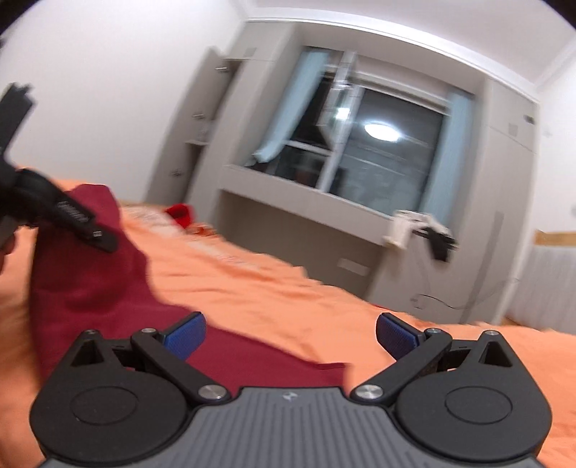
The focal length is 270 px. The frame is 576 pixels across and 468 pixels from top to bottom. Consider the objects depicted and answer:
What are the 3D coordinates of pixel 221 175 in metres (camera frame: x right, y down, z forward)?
(-0.589, -0.633, 2.077)

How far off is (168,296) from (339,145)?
2.49 metres

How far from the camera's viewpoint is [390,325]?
118mm

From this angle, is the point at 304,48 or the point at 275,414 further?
the point at 304,48

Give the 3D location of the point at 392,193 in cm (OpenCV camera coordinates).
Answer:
(99.8, -60.4, 256.3)

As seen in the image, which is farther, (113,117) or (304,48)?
(304,48)

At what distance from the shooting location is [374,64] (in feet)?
7.18

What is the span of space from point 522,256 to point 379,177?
62.88 inches

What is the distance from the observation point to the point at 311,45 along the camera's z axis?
7.261 feet

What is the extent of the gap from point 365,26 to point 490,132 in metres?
1.44

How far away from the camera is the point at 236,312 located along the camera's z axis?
1.505ft

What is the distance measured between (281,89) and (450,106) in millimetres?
1682

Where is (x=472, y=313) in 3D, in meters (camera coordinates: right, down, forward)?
(1.296, 0.435, 1.610)

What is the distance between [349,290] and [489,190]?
57.58 inches

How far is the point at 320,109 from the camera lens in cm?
250.2

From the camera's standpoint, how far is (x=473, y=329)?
0.56 metres

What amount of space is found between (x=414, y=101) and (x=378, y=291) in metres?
2.01

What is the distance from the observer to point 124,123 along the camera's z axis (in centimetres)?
151.6

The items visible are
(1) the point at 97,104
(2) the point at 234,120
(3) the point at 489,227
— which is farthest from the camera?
(2) the point at 234,120

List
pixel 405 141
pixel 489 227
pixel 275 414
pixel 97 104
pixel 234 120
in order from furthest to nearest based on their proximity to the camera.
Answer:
pixel 405 141
pixel 234 120
pixel 489 227
pixel 97 104
pixel 275 414

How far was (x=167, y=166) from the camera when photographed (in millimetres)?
2112

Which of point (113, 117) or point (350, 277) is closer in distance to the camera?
point (113, 117)

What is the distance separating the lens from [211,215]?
2139mm
